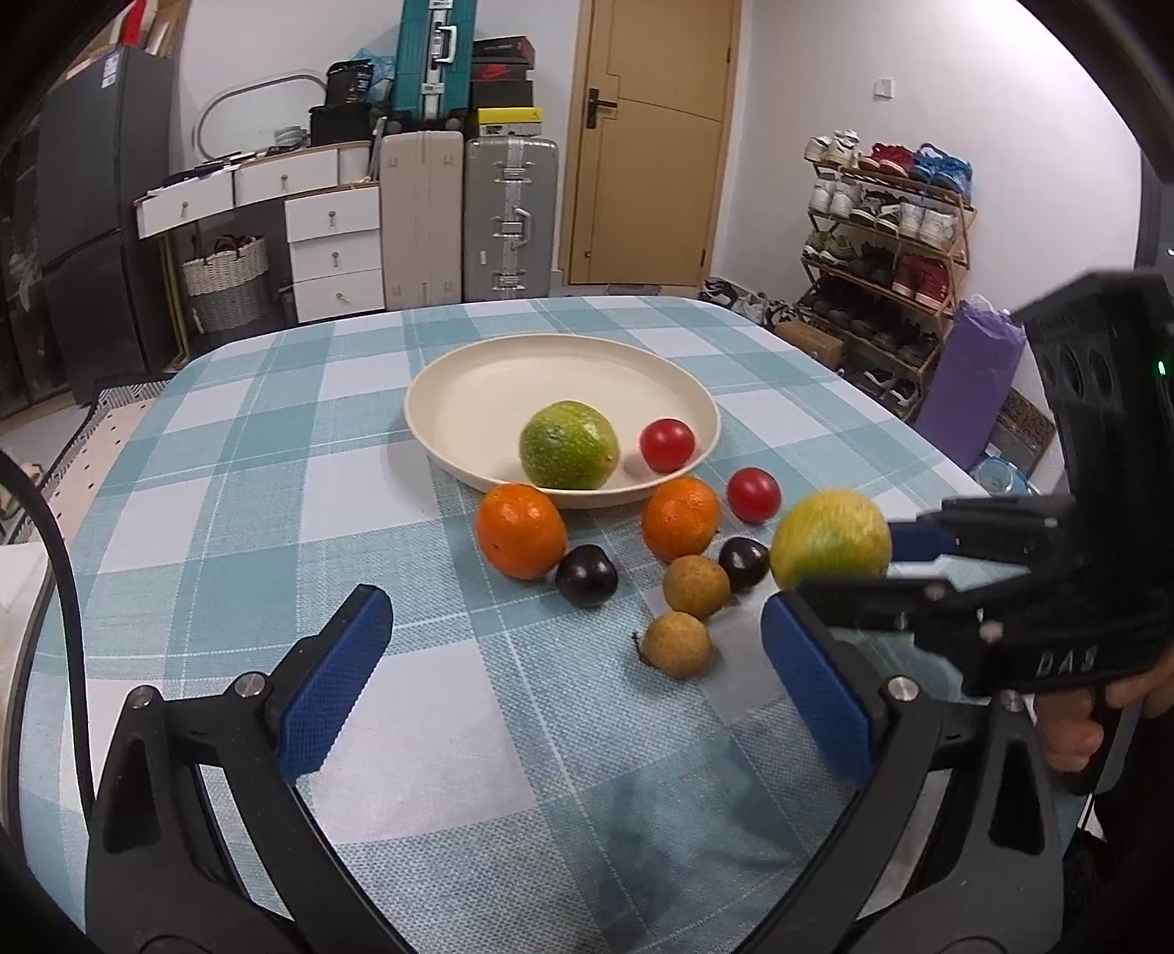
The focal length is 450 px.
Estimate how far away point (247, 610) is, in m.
0.160
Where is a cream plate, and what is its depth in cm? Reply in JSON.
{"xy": [469, 381], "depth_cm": 32.2}
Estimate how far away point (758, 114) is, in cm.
177.3
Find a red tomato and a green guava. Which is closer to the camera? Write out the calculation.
Red tomato: at (667, 444), depth ≈ 24.8 cm
Green guava: at (569, 444), depth ≈ 20.8 cm
Compare the depths: 20.8 < 24.8
Closer to the camera: green guava
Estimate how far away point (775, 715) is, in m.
0.146
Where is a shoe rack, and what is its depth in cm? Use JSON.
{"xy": [880, 242], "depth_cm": 131.2}
